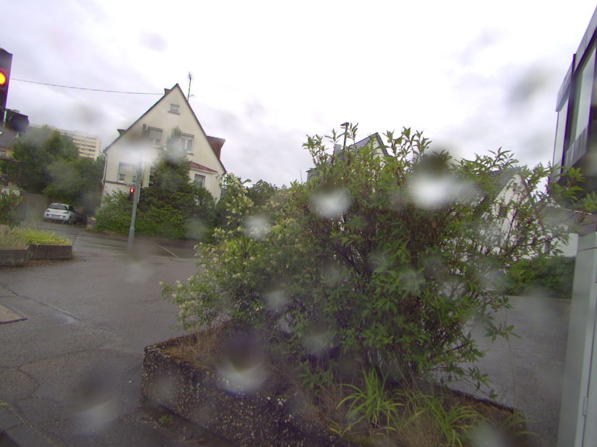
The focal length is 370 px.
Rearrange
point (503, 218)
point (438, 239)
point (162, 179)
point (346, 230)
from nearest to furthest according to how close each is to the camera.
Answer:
point (438, 239) → point (346, 230) → point (503, 218) → point (162, 179)

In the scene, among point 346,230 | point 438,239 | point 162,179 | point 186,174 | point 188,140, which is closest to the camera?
point 438,239

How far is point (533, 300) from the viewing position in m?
2.25

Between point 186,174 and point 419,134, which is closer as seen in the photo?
point 419,134

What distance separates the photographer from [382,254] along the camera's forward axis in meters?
2.30

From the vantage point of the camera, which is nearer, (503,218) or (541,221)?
(541,221)

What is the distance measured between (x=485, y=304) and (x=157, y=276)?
23.5ft

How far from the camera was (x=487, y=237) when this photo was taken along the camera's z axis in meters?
2.52

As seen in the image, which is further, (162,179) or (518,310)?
(162,179)

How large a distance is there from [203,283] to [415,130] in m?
6.45

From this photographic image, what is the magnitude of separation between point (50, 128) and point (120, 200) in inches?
867

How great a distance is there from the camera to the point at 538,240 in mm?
2145

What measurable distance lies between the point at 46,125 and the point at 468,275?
45139 millimetres

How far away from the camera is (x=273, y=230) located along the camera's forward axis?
327cm

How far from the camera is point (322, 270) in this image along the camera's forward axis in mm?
2819

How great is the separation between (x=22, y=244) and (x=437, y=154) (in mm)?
8225

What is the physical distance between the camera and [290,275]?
3.03 m

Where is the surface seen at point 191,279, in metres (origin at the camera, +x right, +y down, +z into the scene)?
(-2.40, 1.22, 8.17)

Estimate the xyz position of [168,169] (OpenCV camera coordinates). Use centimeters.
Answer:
(-863, -346, 2437)

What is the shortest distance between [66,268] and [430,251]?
7894 mm

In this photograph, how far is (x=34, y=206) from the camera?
37.0m

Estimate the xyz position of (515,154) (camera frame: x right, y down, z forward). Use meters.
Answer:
(1.50, -0.46, 2.59)

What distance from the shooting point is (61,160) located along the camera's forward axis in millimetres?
30465
